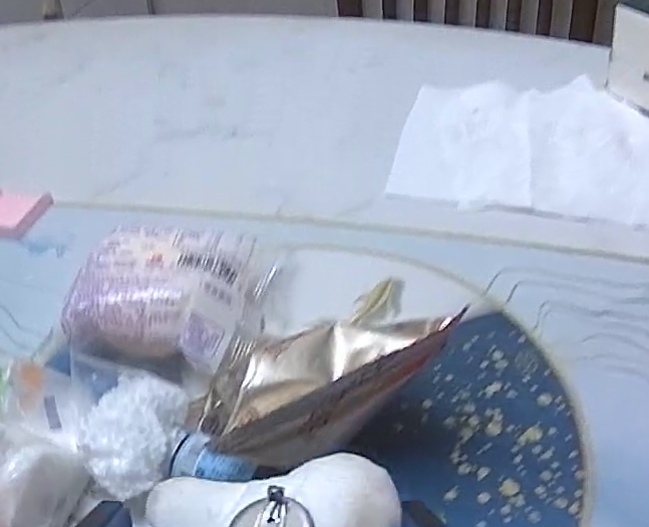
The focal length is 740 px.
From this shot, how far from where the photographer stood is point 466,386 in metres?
0.312

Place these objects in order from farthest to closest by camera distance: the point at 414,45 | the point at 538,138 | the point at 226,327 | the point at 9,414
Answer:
the point at 414,45 → the point at 538,138 → the point at 226,327 → the point at 9,414

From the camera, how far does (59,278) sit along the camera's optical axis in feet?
1.250

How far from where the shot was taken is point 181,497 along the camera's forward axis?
13.4 cm

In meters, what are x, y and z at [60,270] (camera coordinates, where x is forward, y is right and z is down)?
(0.387, -0.142, 0.002)

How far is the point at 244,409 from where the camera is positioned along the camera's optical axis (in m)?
0.246

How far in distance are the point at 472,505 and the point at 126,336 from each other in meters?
0.158

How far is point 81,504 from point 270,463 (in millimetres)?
82

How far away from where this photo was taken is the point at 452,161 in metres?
0.448

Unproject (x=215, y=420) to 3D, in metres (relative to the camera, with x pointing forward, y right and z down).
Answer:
(0.274, -0.041, 0.059)

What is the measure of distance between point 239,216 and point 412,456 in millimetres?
186

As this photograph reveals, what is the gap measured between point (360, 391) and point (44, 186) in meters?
0.299

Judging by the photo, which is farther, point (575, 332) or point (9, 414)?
point (575, 332)

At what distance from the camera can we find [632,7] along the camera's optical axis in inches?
18.57

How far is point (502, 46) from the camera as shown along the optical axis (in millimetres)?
588

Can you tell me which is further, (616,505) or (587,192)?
(587,192)

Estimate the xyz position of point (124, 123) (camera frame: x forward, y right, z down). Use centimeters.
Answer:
(51.3, -14.0, -10.1)

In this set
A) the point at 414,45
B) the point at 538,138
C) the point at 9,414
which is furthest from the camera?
the point at 414,45

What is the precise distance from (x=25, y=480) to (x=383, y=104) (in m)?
0.359

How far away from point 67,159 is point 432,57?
0.288m

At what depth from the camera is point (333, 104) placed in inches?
20.23

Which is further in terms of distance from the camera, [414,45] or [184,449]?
[414,45]

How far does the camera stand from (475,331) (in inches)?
13.30
